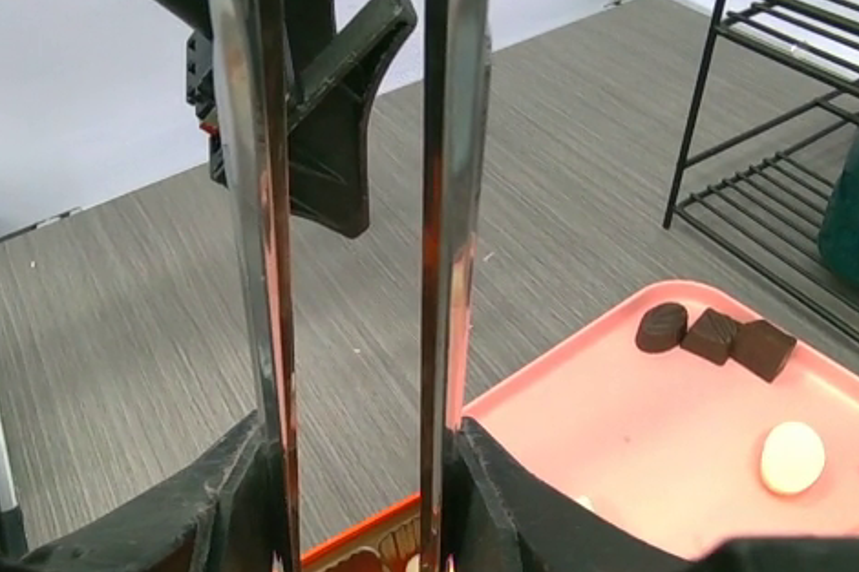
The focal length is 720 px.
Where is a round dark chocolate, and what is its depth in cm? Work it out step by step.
Pixel: (664, 322)
Opposite edges: (638, 328), (686, 328)
Span in the image = 686 − 638 = 48 px
Physical span ≈ 2.7 cm
Depth = focal length × physical span ÷ span in the image = 720 × 2.7 ÷ 48 = 40.5 cm
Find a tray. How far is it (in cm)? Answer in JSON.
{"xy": [644, 435], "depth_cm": 38.3}
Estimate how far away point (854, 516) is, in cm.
33.7
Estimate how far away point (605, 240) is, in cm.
49.3
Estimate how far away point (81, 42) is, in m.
0.580
